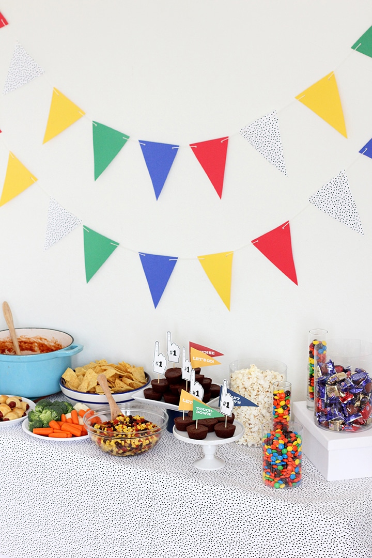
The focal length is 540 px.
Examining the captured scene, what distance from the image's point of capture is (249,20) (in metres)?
1.50

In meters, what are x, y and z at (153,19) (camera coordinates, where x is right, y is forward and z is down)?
(-0.10, 1.61, -0.77)

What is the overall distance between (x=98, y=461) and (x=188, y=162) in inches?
34.7

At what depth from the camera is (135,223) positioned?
1729 millimetres

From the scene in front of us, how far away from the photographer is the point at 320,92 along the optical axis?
146 cm

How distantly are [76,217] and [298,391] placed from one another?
902 millimetres

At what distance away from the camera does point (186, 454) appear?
142cm

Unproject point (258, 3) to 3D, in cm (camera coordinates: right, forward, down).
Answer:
(20, 148, -75)

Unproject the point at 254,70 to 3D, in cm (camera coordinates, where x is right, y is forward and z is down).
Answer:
(19, 152, -58)

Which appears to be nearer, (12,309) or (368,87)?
(368,87)

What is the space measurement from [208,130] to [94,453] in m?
0.96

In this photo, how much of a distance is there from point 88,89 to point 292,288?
2.92 ft

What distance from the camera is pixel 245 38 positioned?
1514 mm

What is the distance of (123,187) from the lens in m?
1.73

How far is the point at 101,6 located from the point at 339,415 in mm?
1368

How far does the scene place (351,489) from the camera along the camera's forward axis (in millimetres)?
1252

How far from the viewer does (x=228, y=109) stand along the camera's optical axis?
1561 mm

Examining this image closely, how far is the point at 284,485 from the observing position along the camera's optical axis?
1261 mm

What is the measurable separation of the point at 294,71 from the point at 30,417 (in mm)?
1212

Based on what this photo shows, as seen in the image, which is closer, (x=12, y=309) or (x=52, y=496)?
(x=52, y=496)
